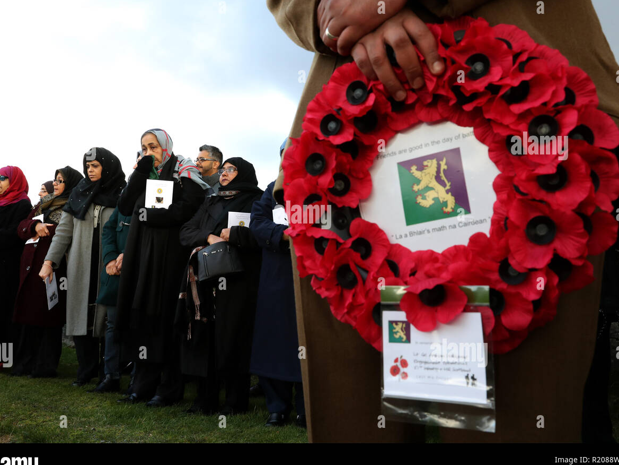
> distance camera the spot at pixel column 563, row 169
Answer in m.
1.87
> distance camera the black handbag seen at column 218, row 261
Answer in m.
4.45
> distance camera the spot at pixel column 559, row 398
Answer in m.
1.88
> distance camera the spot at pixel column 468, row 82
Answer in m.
1.93
